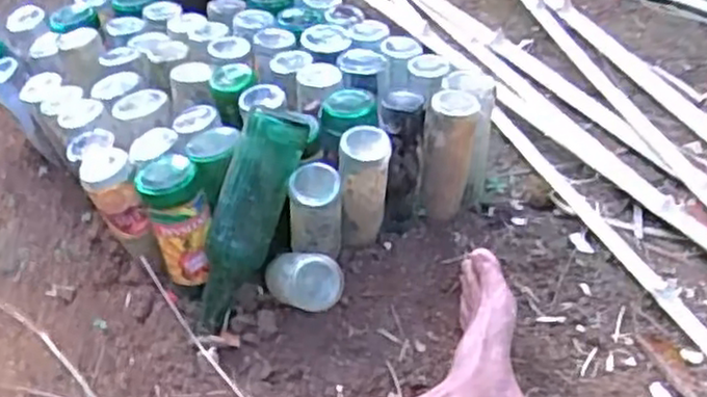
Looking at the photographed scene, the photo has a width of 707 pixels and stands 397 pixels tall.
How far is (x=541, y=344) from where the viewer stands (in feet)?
2.904

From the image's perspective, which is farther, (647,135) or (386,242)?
(647,135)

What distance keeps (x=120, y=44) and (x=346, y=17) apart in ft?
1.128

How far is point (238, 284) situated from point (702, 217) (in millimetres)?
640

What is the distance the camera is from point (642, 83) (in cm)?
128.6

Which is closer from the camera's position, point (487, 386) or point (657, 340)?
point (487, 386)

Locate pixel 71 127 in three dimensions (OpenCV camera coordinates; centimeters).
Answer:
(-36.2, -9.1, 97.0)

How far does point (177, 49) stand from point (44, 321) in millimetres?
416

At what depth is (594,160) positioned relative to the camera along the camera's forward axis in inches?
44.12

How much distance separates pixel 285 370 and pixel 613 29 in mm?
938

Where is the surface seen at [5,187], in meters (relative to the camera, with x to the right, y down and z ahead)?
(-0.547, -0.017, 1.190)

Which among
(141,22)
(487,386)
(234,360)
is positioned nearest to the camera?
(487,386)

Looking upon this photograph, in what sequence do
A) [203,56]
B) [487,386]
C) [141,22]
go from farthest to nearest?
[141,22]
[203,56]
[487,386]

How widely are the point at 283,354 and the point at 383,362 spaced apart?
0.377 feet

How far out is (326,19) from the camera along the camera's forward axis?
3.695 feet

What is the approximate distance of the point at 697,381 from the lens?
0.844m

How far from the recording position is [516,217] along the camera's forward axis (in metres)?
1.054

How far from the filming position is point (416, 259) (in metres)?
0.967

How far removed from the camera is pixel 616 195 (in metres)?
1.059

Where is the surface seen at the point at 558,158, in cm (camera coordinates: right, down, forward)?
(30.6, -6.0, 112.7)

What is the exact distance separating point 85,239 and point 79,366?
0.190 meters

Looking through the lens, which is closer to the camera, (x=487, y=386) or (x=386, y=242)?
(x=487, y=386)

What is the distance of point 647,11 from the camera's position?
1.458 meters
